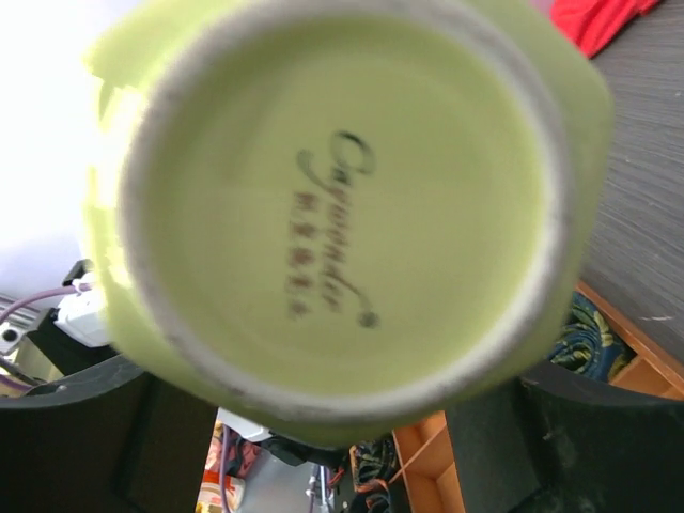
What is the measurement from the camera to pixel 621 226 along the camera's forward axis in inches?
15.50

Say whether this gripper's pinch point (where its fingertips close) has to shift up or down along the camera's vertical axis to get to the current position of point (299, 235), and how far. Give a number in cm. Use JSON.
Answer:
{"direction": "up", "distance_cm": 2.1}

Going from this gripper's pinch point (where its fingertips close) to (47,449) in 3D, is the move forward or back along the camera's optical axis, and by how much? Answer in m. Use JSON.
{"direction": "back", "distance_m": 0.094}

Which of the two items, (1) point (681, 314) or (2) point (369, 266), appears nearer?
(2) point (369, 266)

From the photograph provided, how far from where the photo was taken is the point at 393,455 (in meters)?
0.466

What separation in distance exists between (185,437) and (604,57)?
0.632 metres

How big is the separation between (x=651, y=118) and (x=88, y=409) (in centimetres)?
52.6

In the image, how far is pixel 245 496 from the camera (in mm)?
934

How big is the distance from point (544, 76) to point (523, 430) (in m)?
0.063

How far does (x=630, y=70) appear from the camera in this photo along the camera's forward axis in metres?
0.472

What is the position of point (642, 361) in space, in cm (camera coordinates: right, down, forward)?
(20.6, 6.8, 28.0)

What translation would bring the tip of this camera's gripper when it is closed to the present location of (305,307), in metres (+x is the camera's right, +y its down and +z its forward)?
(-0.001, -0.013, -0.102)

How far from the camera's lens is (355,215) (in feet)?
0.151

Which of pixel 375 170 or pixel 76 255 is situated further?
pixel 76 255

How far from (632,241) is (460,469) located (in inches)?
14.09

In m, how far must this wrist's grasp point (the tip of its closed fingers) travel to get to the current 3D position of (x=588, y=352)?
0.273

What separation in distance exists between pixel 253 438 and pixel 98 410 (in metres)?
0.551

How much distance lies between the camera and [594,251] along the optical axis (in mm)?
408

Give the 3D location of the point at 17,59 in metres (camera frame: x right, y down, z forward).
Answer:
(-0.479, -0.303, 0.624)

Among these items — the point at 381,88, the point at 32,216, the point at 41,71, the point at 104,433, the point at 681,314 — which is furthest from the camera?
the point at 32,216

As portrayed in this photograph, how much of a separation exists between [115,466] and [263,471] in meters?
0.938

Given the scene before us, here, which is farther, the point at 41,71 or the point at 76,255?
the point at 76,255

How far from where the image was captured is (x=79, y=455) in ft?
0.204

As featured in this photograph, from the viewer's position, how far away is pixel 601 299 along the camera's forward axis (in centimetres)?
36.3

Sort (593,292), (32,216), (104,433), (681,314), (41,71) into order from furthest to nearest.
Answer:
(32,216) > (41,71) > (593,292) > (681,314) > (104,433)

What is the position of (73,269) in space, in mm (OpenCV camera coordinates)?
(-274, 9, 434)

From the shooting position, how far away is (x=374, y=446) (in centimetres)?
48.9
